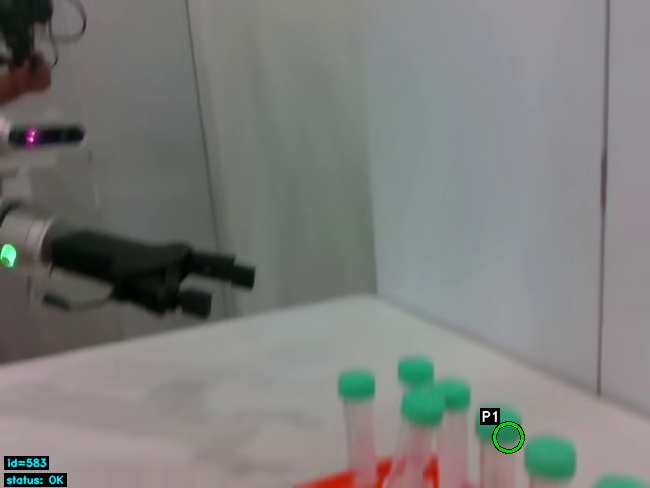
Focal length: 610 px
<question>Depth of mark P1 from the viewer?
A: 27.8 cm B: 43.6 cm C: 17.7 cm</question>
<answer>A</answer>
